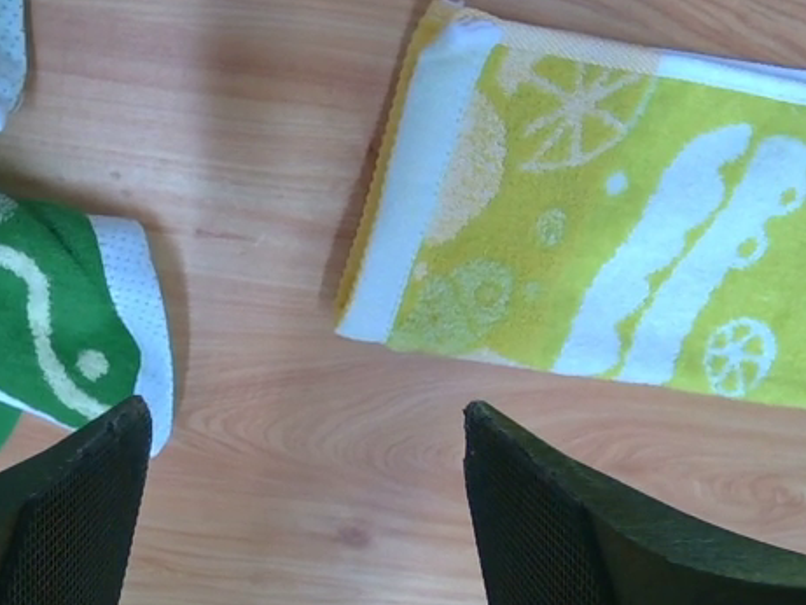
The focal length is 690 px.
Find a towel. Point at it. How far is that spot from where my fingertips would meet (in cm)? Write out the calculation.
Where the fingertips would meet: at (305, 419), depth ≈ 14.9 cm
Towel: at (591, 207), depth ≈ 23.7 cm
Ahead = object depth - fingertip depth = 23.7 - 14.9 = 8.8 cm
Right of the fingertips ≈ 9.9 cm
Down from the fingertips ≈ -6.1 cm
Straight-line distance = √(ahead² + right² + down²) = √(8.8² + 9.9² + (-6.1)²) = 14.6 cm
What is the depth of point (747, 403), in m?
0.287
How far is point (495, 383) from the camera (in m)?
0.279
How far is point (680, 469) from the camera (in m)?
0.302
